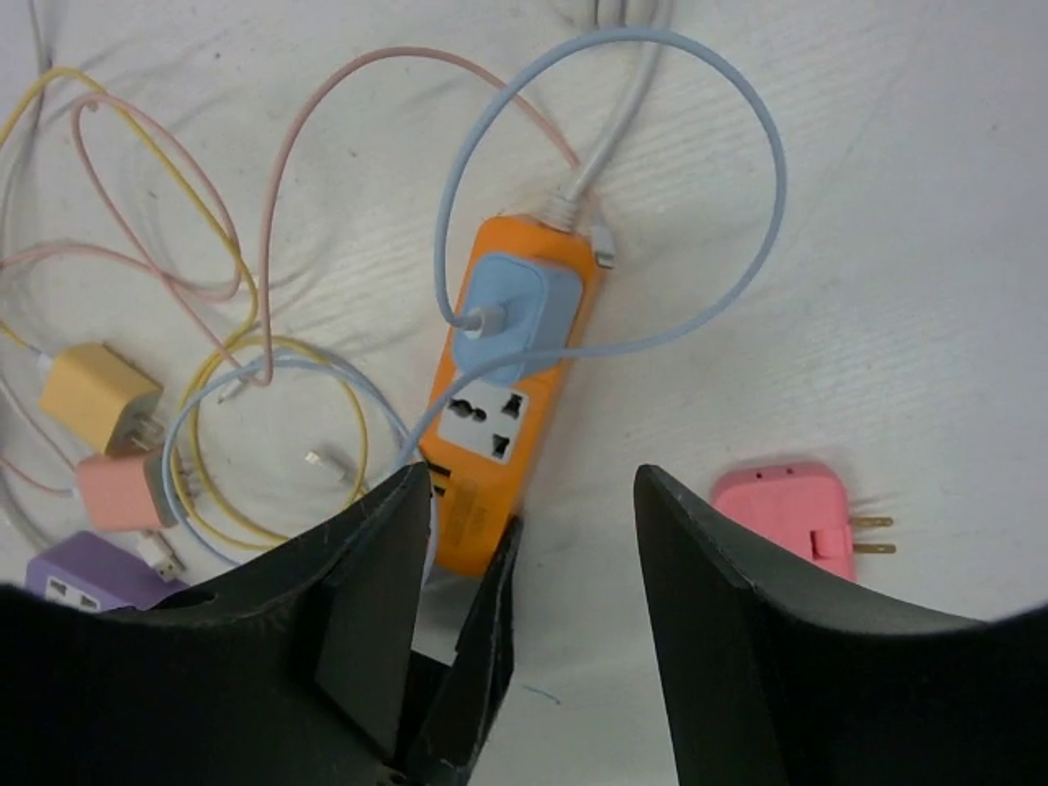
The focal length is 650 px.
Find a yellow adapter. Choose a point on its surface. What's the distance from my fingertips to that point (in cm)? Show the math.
Where the fingertips would meet: at (531, 480), depth ≈ 14.9 cm
Yellow adapter: at (95, 393), depth ≈ 31.4 cm
Forward = object depth − fingertip depth = 31.4 − 14.9 = 16.5 cm
Right of the fingertips ≈ -21.6 cm
Down from the fingertips ≈ -2.3 cm
Distance = √(forward² + right² + down²) = √(16.5² + (-21.6)² + (-2.3)²) = 27.3 cm
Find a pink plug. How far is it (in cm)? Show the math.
Location: (791, 503)
Opposite edges: (736, 470), (889, 553)
Apparent size = √((889 − 736)² + (553 − 470)²) = 174 px
Physical size ≈ 7.2 cm
Depth = focal length × physical size ÷ apparent size = 650 × 7.2 ÷ 174 = 26.9 cm
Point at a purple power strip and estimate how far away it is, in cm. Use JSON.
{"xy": [85, 573], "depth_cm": 35.1}
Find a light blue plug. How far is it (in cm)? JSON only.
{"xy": [541, 293], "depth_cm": 21.3}
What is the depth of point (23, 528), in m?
0.38
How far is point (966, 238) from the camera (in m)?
0.24
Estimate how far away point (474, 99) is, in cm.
26.4
